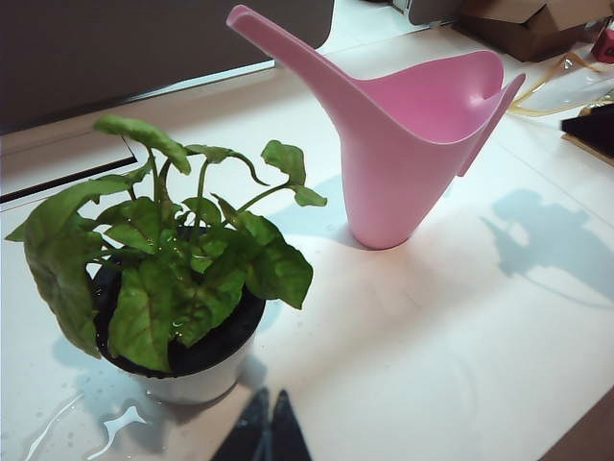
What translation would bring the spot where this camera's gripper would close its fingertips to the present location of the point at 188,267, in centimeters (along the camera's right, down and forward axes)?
(-6.7, -1.6, 16.7)

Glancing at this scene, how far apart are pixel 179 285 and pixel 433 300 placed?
0.340 m

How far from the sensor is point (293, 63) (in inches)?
13.01

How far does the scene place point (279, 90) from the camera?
2.526 ft

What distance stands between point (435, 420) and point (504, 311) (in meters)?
0.164

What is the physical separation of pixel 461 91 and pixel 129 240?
384 millimetres

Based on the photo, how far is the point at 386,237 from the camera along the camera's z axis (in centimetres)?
53.3

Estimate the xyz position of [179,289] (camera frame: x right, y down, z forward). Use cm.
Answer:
(-7.9, 3.4, 25.6)

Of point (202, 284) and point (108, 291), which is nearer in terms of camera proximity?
point (202, 284)

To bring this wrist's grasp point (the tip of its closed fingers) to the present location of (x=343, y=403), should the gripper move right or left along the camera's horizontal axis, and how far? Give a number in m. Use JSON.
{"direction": "right", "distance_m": 0.037}

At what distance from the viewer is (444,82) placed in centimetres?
47.9

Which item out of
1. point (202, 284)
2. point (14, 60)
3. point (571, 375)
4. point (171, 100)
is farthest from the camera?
point (171, 100)

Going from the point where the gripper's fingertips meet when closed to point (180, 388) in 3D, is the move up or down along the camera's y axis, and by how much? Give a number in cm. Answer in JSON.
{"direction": "down", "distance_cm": 8.1}

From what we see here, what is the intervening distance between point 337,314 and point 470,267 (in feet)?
0.619

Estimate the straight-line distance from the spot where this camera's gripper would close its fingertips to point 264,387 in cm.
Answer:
35.3

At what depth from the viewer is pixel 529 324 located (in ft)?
1.651

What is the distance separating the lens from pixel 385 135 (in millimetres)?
390

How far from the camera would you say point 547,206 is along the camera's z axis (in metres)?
0.639

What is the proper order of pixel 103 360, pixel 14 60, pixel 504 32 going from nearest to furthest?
pixel 103 360, pixel 14 60, pixel 504 32

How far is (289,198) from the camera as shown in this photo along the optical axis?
599 millimetres

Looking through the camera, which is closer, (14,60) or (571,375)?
(571,375)

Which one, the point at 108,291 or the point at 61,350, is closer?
the point at 108,291

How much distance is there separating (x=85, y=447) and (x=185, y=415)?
8.5 centimetres

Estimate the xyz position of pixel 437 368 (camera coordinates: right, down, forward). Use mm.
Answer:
(128, 143, 457)

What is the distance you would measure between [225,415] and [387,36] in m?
0.840

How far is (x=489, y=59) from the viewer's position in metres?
0.464

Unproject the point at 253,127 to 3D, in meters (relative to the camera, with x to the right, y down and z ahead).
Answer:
(-0.098, -0.167, 0.695)
